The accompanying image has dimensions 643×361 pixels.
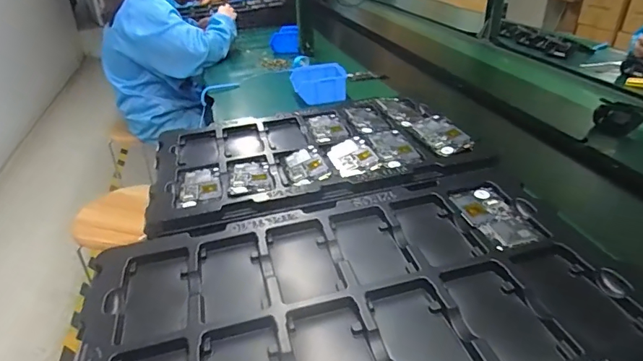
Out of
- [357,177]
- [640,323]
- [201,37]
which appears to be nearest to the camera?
[640,323]

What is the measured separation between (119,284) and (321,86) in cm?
71.3

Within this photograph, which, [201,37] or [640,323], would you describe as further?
[201,37]

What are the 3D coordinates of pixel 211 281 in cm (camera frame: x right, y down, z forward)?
(-13.2, 12.1, 51.8)

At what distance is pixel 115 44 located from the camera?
1467 mm

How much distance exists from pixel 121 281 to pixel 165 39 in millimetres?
1148

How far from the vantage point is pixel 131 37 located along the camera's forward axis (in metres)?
1.44

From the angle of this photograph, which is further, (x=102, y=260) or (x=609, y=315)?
(x=102, y=260)

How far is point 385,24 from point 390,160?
59.68 inches

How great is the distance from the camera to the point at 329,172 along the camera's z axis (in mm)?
695

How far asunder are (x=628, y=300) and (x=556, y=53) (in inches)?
46.05

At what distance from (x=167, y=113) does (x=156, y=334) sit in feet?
3.92

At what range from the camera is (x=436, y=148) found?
743 mm

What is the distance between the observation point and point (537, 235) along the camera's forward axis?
512 mm

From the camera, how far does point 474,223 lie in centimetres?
54.3

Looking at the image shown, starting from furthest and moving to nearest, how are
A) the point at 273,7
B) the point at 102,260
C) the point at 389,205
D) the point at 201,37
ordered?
1. the point at 273,7
2. the point at 201,37
3. the point at 389,205
4. the point at 102,260

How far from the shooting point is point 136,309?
18.59 inches

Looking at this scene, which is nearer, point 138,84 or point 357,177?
point 357,177

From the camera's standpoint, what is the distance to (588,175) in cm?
93.0

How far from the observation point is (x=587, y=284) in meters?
0.45

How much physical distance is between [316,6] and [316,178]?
6.314 ft

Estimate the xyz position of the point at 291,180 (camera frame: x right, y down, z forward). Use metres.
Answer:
(-0.048, 0.001, 0.693)

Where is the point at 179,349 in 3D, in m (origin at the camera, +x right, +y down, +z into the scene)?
(-0.135, 0.161, 0.413)
